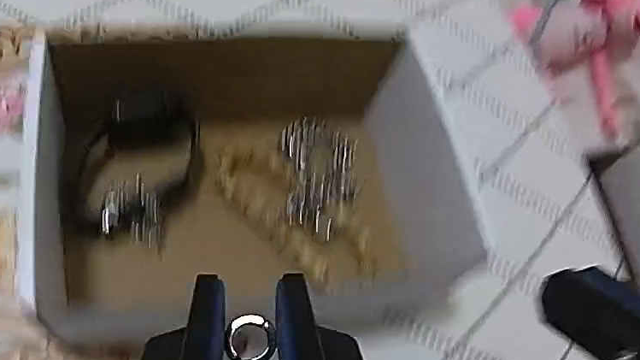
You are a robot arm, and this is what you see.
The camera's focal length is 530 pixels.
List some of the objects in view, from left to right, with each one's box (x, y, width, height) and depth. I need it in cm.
- white cardboard box: [17, 34, 472, 311], 23.6 cm
- black wristwatch: [63, 89, 138, 156], 24.7 cm
- silver chain jewelry: [100, 175, 62, 71], 23.7 cm
- silver chain jewelry: [279, 117, 80, 125], 28.2 cm

